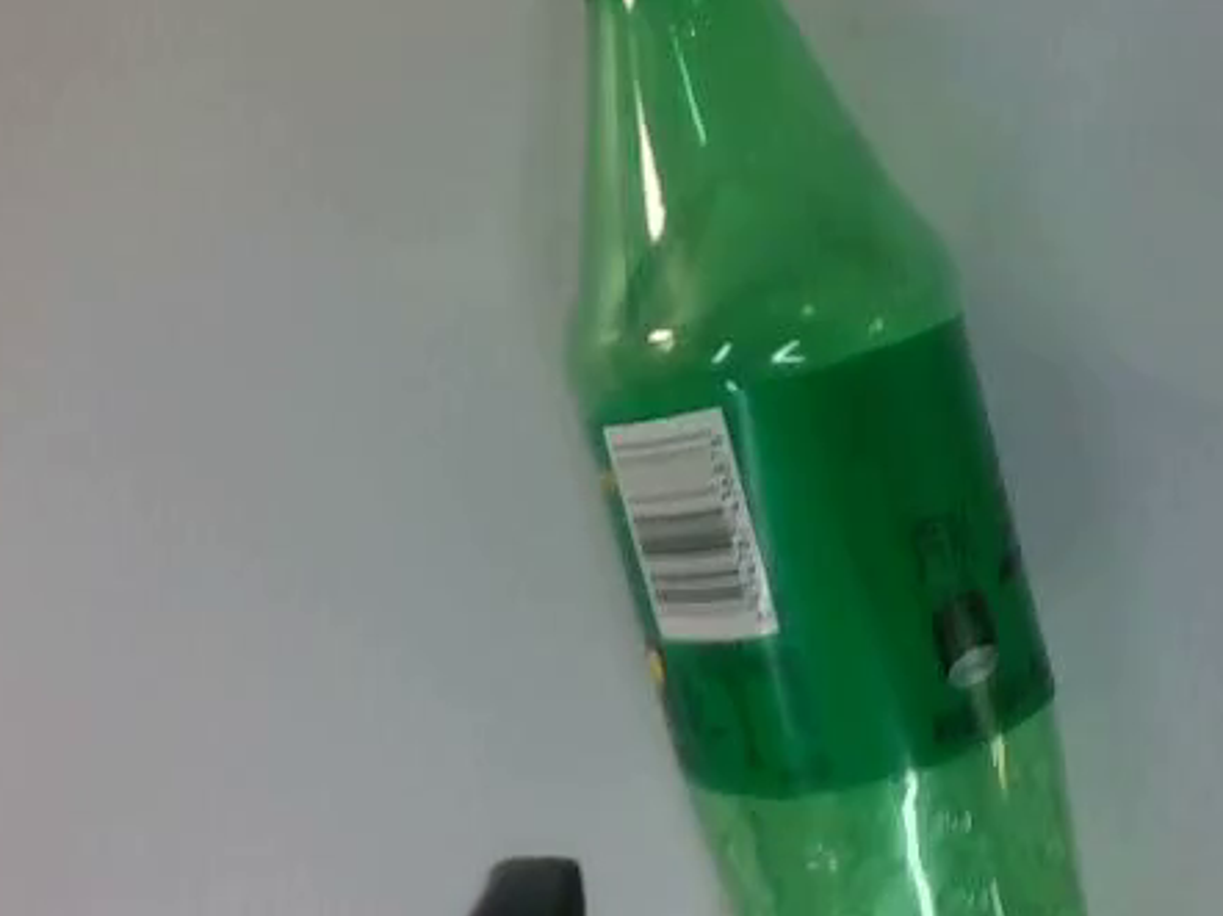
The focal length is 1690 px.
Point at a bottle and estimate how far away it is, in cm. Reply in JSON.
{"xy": [767, 347], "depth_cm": 23.8}
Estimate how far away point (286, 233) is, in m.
0.287
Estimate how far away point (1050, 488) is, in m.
0.302
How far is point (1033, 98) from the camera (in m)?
0.291
